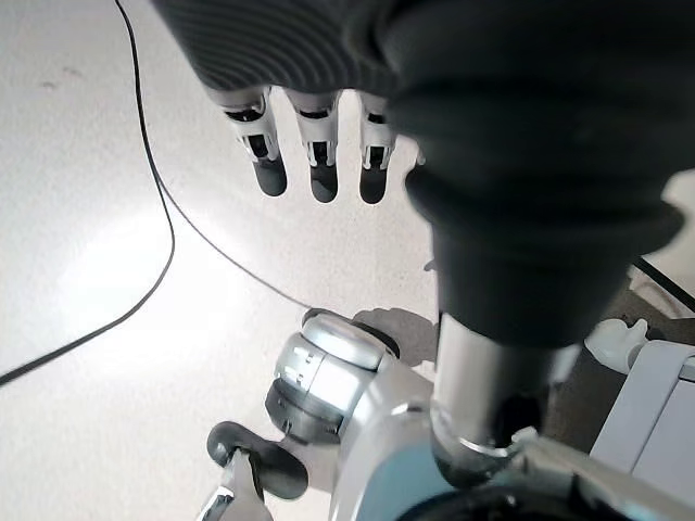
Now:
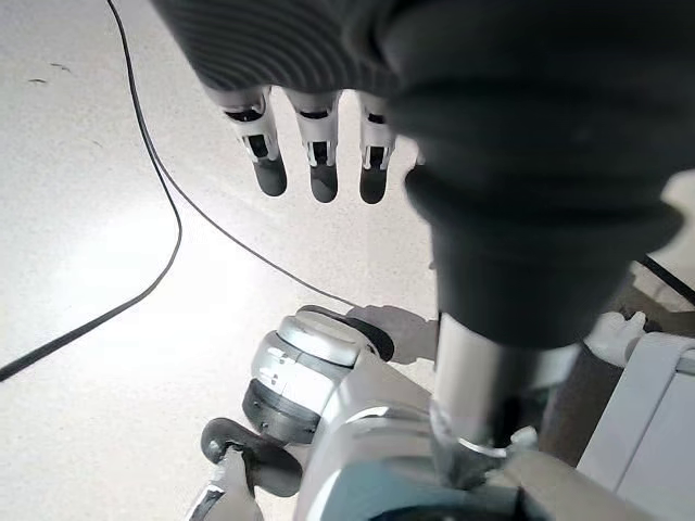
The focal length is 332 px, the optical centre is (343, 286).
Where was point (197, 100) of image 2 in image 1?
[207, 105]
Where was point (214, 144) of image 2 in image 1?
[223, 149]
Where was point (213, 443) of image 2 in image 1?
[220, 446]
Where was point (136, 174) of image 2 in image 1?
[145, 177]
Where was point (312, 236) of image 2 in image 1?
[319, 240]
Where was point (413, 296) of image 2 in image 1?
[420, 300]
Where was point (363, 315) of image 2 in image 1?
[370, 319]
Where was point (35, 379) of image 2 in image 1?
[41, 381]
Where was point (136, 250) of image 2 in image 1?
[145, 253]
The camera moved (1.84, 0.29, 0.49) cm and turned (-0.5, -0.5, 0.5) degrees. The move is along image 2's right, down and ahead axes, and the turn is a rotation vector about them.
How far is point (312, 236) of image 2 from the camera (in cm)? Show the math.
Match in image 1: (319, 240)
Lens distortion: small
Without the rotation = (319, 240) rotated by (0.5, 0.5, -0.5) degrees = (321, 237)
Disparity in x = 321 - 312 = 9 px, too small to triangulate
Depth ≈ 64.6 cm
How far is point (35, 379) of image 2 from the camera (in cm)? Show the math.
Match in image 1: (41, 381)
Lens distortion: small
Without the rotation = (41, 381) rotated by (0.5, 0.5, -0.5) degrees = (48, 380)
Disparity in x = 48 - 35 = 13 px
Pixels from centre = 48 - 343 = -295 px
Depth = (focal length · move right - pixels from centre · move ahead) / disparity = (332 · 1.84 - (-295) · 0.49) / 13 = (610.88 - (-144.55)) / 13 = 755.43 / 13 = 58.1 cm
